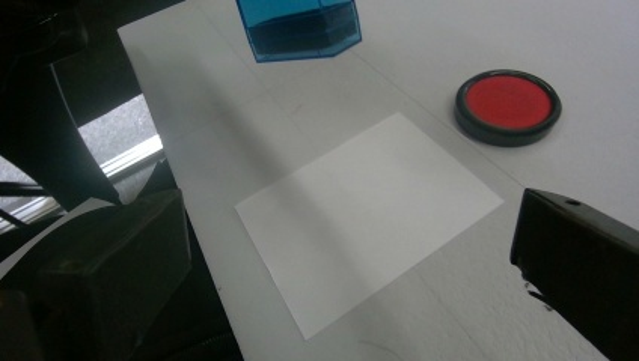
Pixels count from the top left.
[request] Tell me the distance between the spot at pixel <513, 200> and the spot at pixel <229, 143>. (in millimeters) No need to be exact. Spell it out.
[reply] two hundred fourteen millimetres
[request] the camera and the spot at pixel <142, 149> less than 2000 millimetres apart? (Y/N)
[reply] Y
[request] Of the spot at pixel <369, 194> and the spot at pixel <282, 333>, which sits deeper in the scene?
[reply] the spot at pixel <369, 194>
